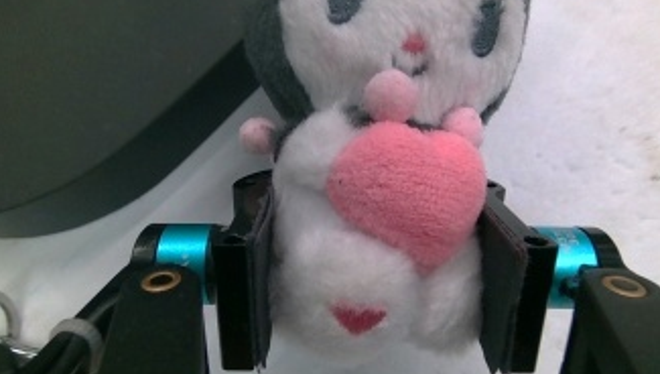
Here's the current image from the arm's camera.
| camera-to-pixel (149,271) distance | 72 millimeters |
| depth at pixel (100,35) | 169 millimeters |
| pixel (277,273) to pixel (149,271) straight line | 21 millimeters |
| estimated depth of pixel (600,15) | 166 millimeters |
